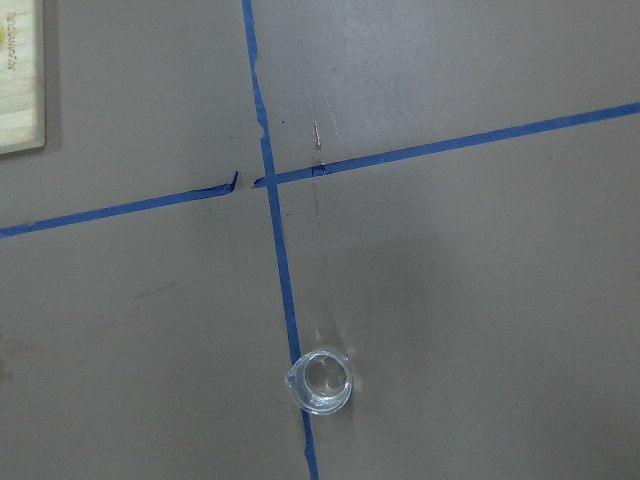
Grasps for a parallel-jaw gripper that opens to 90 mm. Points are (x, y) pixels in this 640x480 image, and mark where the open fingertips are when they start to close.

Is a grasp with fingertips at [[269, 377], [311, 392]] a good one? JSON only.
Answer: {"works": false, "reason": "misses"}

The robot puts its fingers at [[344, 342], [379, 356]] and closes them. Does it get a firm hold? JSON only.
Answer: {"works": false, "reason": "misses"}

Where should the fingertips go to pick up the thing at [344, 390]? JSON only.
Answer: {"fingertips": [[330, 383], [361, 398]]}

